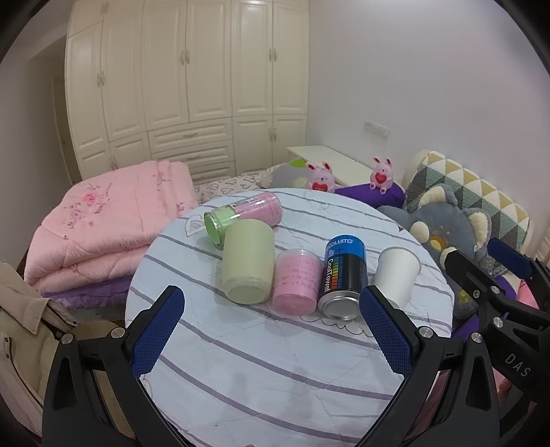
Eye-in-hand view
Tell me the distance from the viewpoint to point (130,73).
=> 113.4 cm
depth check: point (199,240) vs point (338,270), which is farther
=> point (199,240)
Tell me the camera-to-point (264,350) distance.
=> 22.0 cm
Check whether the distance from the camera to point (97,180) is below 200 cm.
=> yes
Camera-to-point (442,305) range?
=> 24.5 cm
